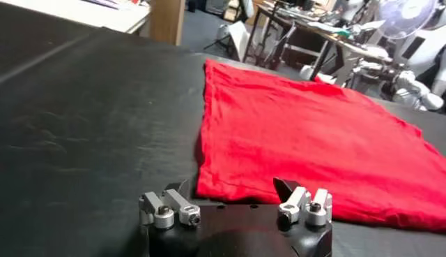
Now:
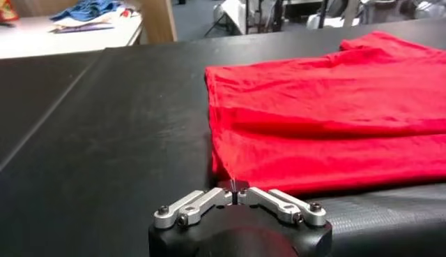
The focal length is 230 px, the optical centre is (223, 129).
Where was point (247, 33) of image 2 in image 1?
[244, 60]
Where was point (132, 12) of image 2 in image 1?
[141, 1]
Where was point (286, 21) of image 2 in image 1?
[282, 62]
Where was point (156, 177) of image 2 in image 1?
[119, 208]
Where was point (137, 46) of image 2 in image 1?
[137, 37]
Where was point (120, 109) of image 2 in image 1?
[98, 103]
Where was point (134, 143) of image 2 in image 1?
[104, 153]
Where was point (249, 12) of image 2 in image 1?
[251, 42]
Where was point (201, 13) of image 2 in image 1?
[206, 26]
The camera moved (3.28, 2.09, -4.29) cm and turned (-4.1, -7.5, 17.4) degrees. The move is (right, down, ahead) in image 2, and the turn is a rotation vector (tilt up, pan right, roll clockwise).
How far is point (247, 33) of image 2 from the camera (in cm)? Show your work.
In image 1: (244, 60)
Lens distortion: small
Corrected for the turn = (244, 60) rotated by (4.1, 7.5, -17.4) degrees = (250, 33)
Disparity in x = 250 − 247 = 3 px, too small to triangulate
Depth by eye ≈ 313.5 cm
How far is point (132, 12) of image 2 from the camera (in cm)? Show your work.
In image 1: (141, 1)
Lens distortion: small
Corrected for the turn = (141, 1) rotated by (4.1, 7.5, -17.4) degrees = (135, 12)
Disparity in x = 135 − 132 = 3 px, too small to triangulate
Depth by eye ≈ 93.6 cm
